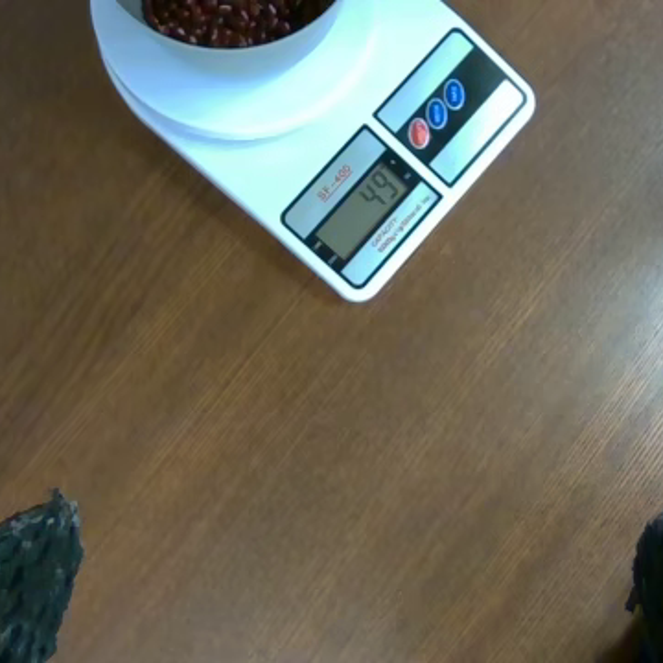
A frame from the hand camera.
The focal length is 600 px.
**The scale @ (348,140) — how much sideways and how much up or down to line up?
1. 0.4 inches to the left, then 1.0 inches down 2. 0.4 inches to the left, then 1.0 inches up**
2

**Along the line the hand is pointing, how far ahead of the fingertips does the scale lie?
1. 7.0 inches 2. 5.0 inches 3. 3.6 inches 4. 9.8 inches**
4

